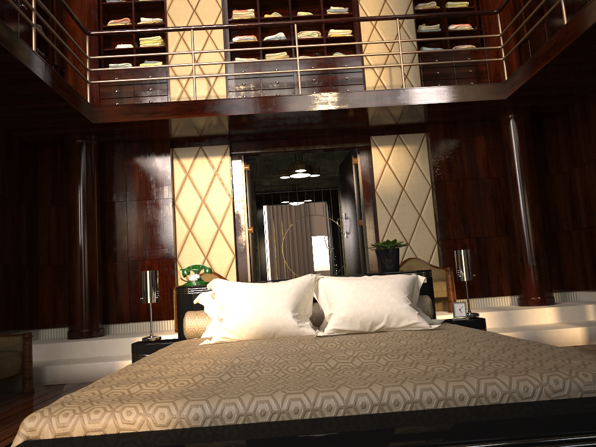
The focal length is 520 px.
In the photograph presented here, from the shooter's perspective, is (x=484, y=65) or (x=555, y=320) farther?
(x=484, y=65)

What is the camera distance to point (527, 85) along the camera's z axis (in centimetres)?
448

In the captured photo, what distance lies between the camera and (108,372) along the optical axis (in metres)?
3.96

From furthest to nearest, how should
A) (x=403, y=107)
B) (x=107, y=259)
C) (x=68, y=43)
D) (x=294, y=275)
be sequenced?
1. (x=294, y=275)
2. (x=68, y=43)
3. (x=107, y=259)
4. (x=403, y=107)

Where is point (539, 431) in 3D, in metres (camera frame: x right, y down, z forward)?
(0.43, 0.37, 0.92)

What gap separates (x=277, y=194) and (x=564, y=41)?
4293mm

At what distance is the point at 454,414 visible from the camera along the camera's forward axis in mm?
1073

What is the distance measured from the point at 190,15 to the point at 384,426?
5459mm

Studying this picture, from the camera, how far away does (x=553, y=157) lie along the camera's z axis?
541 centimetres

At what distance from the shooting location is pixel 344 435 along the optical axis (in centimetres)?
98

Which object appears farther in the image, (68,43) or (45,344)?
(68,43)

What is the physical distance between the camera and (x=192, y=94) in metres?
5.49

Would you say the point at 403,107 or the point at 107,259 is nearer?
the point at 403,107

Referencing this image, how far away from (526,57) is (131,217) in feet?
14.8

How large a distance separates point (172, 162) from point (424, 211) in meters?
2.69

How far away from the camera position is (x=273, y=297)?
7.70 feet

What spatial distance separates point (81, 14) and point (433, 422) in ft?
19.5

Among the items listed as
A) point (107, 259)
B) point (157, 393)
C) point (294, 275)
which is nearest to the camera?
point (157, 393)

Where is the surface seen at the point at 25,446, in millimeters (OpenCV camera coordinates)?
(-560, 457, 1060)

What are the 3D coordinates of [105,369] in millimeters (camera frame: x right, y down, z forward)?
(-1482, 1124, 3964)

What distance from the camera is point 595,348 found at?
3.86 meters

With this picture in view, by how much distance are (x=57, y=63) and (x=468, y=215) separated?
4555 mm

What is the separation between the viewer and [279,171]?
23.1ft
